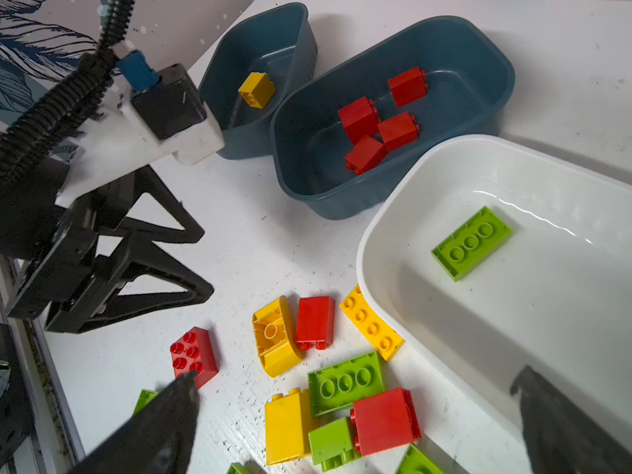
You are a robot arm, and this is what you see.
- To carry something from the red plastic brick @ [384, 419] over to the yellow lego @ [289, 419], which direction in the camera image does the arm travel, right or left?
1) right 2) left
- 2
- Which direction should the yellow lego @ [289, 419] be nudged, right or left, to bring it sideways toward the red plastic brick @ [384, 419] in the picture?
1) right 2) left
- 1
